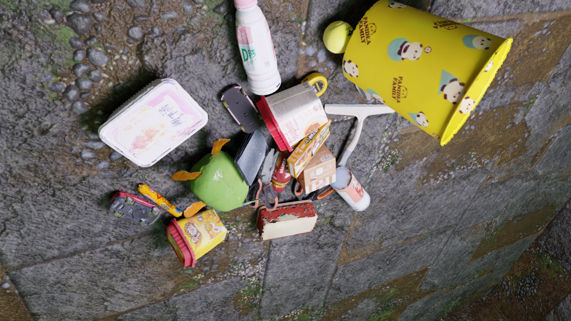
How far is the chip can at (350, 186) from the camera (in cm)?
122.1
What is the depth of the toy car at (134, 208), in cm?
92.7
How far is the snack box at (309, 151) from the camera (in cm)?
100.8
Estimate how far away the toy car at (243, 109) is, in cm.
88.4
